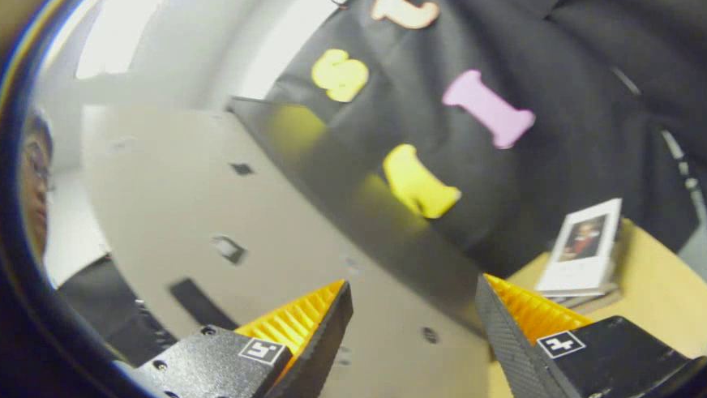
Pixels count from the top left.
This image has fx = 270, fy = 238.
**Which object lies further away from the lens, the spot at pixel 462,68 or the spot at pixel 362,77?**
That's the spot at pixel 362,77.

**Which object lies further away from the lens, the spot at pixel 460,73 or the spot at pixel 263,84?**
That's the spot at pixel 263,84.

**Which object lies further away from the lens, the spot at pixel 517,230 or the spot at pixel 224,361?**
That's the spot at pixel 517,230.

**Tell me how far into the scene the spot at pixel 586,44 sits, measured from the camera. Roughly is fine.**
About 20 inches.

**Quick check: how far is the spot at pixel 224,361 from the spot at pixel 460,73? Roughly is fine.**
They're about 41 inches apart.

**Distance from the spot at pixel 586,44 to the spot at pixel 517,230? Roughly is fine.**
About 34 inches, straight-line.

